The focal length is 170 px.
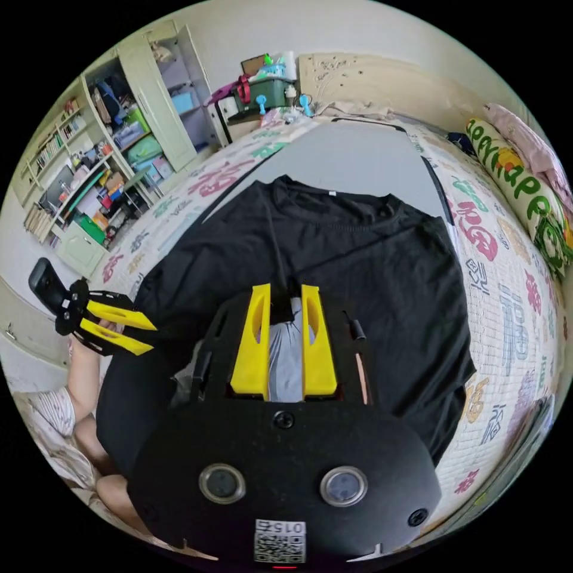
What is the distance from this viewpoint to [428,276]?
0.23 m

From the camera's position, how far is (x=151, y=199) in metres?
2.01

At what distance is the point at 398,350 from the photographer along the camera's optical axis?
19.4 centimetres

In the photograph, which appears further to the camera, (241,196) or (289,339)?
(241,196)

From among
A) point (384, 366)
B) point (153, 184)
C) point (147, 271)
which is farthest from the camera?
point (153, 184)

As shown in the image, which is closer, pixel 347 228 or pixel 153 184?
pixel 347 228

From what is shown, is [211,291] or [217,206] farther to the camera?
[217,206]

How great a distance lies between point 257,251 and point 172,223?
42.7 cm

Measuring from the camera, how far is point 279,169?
500 millimetres

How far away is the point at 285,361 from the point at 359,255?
214 mm

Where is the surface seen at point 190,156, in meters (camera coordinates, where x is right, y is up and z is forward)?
(-1.652, 2.390, 2.162)

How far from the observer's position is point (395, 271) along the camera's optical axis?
0.25 meters

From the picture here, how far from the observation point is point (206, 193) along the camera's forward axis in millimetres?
552

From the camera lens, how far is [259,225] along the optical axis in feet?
1.16

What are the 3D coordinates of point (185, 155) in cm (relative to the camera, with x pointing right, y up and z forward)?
(-170.0, 234.8, 207.7)

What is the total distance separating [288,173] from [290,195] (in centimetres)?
15.5

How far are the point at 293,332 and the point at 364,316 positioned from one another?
0.351 feet

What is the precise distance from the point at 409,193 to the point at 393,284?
31.3 cm

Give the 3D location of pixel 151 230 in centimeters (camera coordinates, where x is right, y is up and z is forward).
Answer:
(-53.2, 24.2, 53.4)

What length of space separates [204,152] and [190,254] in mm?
3445

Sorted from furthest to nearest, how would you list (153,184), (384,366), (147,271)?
(153,184) → (147,271) → (384,366)

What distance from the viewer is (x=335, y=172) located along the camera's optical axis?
427 mm

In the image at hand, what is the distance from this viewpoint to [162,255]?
1.382ft
